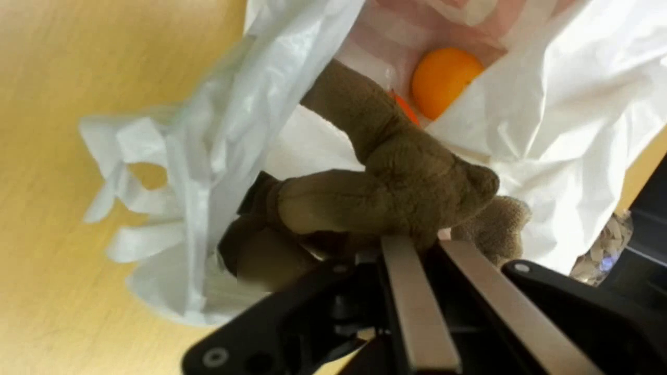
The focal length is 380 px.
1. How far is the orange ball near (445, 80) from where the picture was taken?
0.389 m
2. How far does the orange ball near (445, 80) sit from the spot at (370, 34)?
0.089 m
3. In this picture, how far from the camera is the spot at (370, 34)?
0.377 m
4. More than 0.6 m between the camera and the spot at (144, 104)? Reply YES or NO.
NO
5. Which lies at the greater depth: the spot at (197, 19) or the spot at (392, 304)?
The spot at (197, 19)
